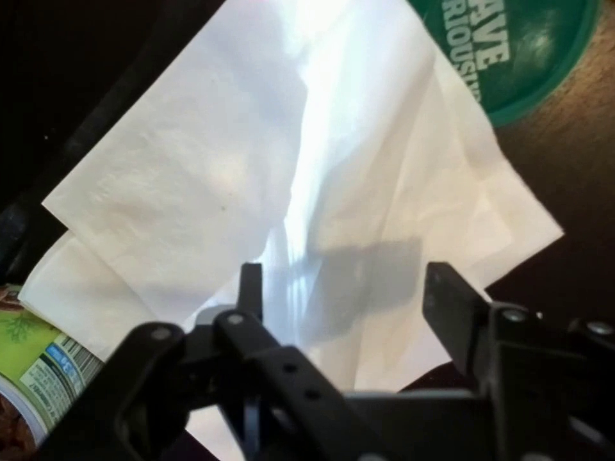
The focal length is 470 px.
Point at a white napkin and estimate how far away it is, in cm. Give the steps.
Location: (300, 157)
Edges: (148, 90), (444, 360)
Size in the image = √((444 − 148)² + (360 − 90)²) = 401 px
Actual size ≈ 18.5 cm
Distance = focal length × actual size / size in the image = 470 × 18.5 / 401 = 21.7 cm
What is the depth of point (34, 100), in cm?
21.0
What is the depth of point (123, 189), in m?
0.22
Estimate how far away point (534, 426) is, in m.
0.08
